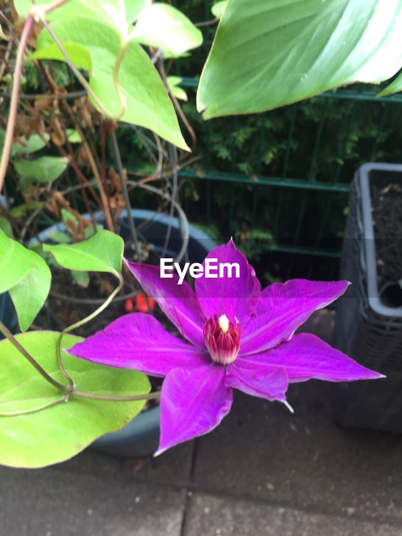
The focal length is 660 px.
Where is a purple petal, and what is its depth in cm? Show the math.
Position in the image: (309, 361)
Opposite edges: (237, 358), (382, 376)
Apparent size = sqrt((382 - 237)^2 + (376 - 358)^2) = 146 px
True size ≈ 6.3 cm
Distance from the camera = focal length * true size / apparent size = 660 * 6.3 / 146 = 28.5 cm
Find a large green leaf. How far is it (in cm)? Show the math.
Position in the image: (100, 70)
Opposite edges: (54, 21), (187, 147)
Apparent size = sqrt((187 - 54)^2 + (147 - 21)^2) = 183 px
True size ≈ 7.5 cm
Distance from the camera = focal length * true size / apparent size = 660 * 7.5 / 183 = 27.0 cm
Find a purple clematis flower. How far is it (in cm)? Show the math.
Position in the image: (222, 343)
Opposite edges: (72, 354), (380, 375)
Apparent size = sqrt((380 - 72)^2 + (375 - 354)^2) = 309 px
True size ≈ 13.8 cm
Distance from the camera = focal length * true size / apparent size = 660 * 13.8 / 309 = 29.5 cm
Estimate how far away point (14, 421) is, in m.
0.292
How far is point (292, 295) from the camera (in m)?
0.303
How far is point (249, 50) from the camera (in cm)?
27.9
